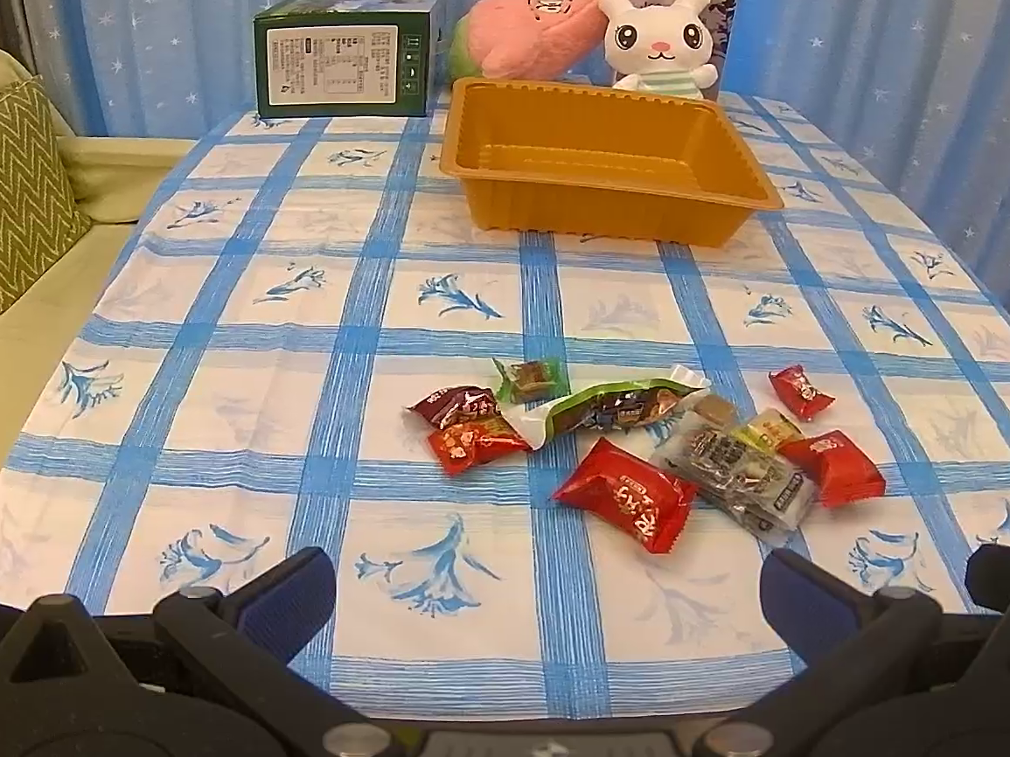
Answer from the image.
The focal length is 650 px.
<question>If a gradient fades the image to black at its top edge, which of the white rabbit toy or the long green wrapper would be dimmed more?</question>
<answer>the white rabbit toy</answer>
<question>With the gripper at the image centre, which of its sides is more likely to bump the white rabbit toy, left or right?</question>
<answer>right</answer>
<question>Would it be correct to say the long green wrapper sits farther from the lens than the pink plush?</question>
<answer>no</answer>
<question>Should the operator aim the camera further right or left to push the green box at <344, 62> out of the frame sooner?</question>
<answer>right</answer>
<question>Of the statements the red packet at <625, 495> is nearer or the white rabbit toy is nearer, regarding closeness to the lens, which one is an error?</question>
<answer>the white rabbit toy is nearer</answer>
<question>Viewed in portrait after an anticlockwise quarter-turn, does the green box at <344, 62> lie toward the bottom or top?</question>
<answer>bottom</answer>
